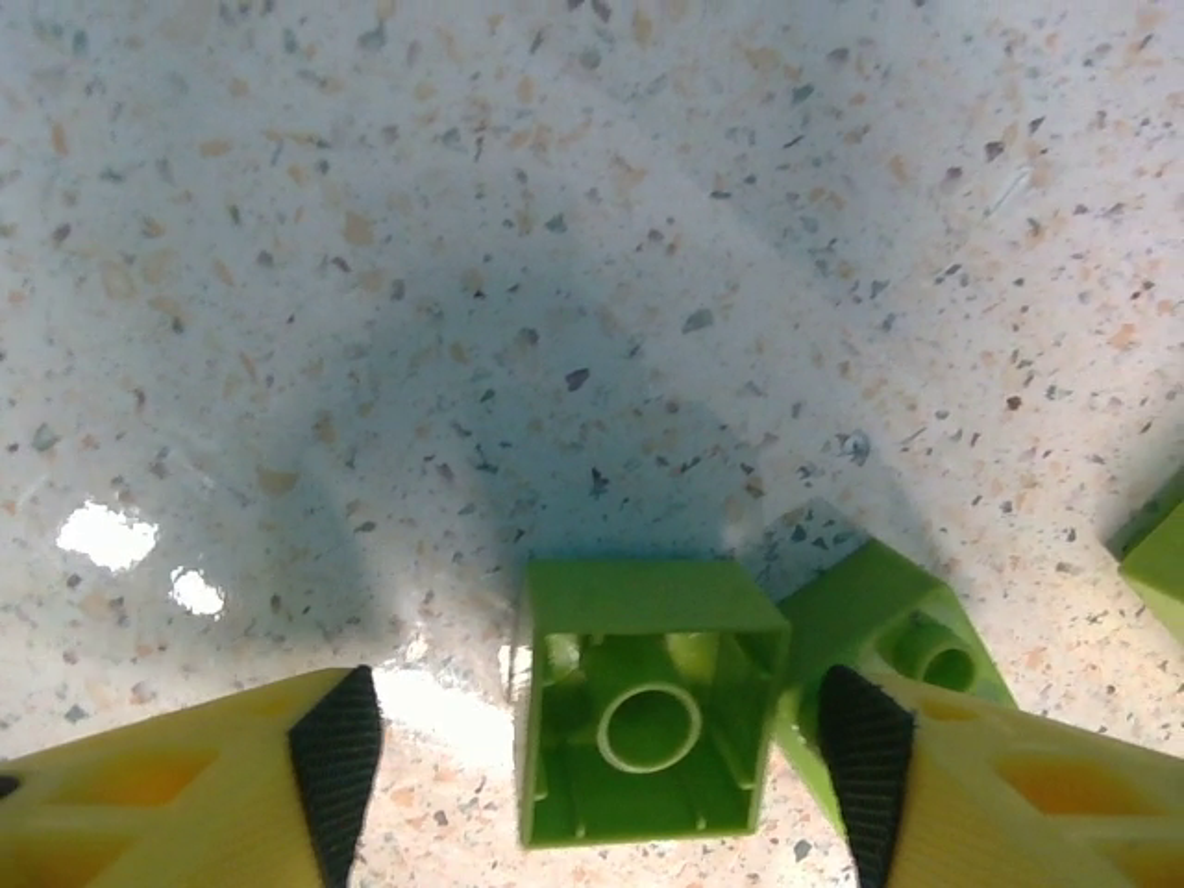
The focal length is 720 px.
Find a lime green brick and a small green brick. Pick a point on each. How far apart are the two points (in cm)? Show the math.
Lime green brick: pixel (1153, 568), depth: about 11.4 cm
Small green brick: pixel (642, 726), depth: about 9.5 cm
Difference across the image: about 8.5 cm
Depth difference = 11.4 - 9.5 = 1.9 cm
Total distance = sqrt(difference across the image^2 + depth difference^2) = sqrt(8.5^2 + 1.9^2) = 8.7 cm
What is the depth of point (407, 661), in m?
0.11
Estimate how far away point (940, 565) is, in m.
0.12
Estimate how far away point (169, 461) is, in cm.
9.4
